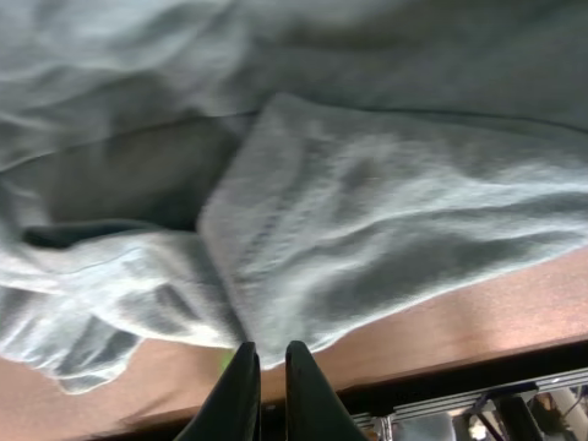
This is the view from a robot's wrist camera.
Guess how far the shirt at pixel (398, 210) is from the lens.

8.9 cm

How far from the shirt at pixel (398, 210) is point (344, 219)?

1.2 cm

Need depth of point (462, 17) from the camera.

8.6 cm

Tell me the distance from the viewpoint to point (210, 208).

8.6 cm

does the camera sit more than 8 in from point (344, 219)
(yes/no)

No

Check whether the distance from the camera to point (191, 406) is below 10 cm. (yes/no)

No

